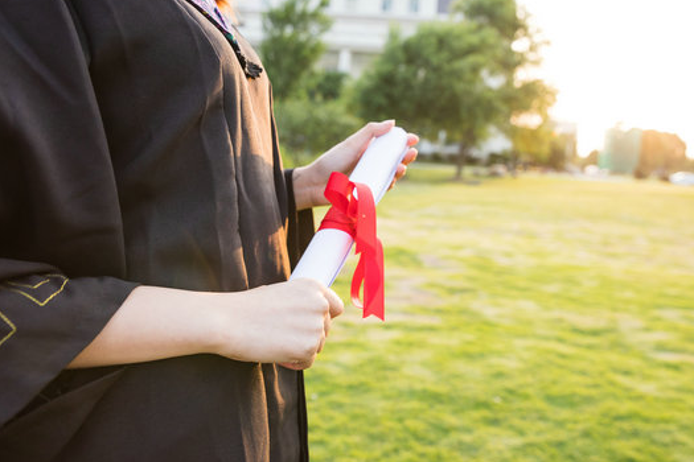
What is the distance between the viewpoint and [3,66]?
597 mm

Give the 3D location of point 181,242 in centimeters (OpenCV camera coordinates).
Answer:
(-23, 2, 76)

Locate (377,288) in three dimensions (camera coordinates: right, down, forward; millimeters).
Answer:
(54, 102, 953)

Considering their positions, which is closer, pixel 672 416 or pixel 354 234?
pixel 354 234

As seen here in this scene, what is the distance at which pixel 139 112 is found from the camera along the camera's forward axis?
2.41 ft

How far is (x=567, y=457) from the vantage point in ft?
9.09

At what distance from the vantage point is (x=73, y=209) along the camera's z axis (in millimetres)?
653

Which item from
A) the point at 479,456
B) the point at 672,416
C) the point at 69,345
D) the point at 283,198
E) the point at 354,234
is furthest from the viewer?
the point at 672,416

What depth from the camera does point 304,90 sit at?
1973 centimetres

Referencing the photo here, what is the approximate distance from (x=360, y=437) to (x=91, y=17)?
2.64 metres

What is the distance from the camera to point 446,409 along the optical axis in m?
3.22

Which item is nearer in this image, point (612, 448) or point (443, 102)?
point (612, 448)

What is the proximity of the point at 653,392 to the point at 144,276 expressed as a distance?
3.79m

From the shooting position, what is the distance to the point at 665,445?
2.92 metres

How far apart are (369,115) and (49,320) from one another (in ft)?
78.5

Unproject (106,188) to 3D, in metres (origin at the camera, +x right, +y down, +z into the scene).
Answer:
(-0.30, -0.05, 0.68)

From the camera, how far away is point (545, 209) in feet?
50.1

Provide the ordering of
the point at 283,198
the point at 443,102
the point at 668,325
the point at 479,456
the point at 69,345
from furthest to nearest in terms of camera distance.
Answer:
the point at 443,102, the point at 668,325, the point at 479,456, the point at 283,198, the point at 69,345

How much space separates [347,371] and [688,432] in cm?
208

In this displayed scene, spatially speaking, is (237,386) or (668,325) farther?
(668,325)

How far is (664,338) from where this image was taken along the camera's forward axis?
4.63m

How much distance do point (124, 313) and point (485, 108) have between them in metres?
24.9

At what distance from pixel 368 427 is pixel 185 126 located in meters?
2.59
